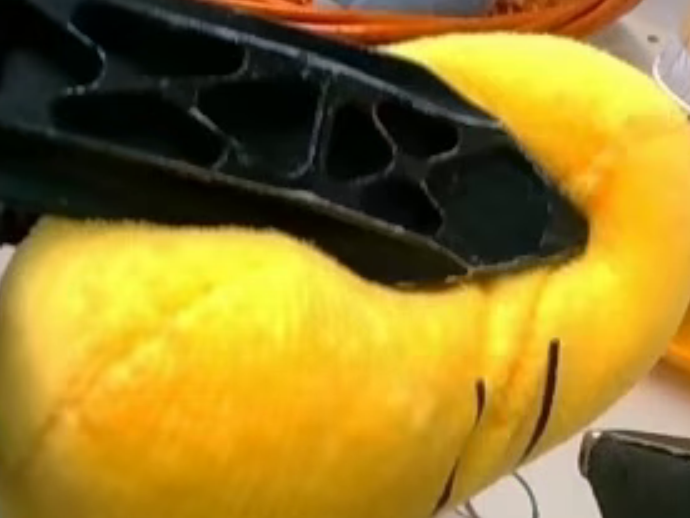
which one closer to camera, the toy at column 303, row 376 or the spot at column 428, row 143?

toy at column 303, row 376

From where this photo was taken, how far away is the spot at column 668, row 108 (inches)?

4.9

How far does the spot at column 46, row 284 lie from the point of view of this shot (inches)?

3.7

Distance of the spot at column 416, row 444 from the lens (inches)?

3.8

